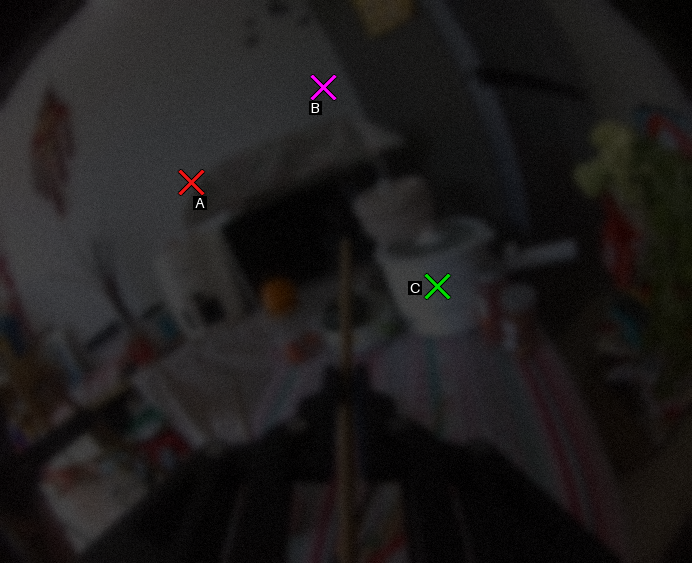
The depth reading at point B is 78 centimetres.
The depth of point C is 43 centimetres.
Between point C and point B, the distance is 91 centimetres.
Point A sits 76 centimetres from the camera.
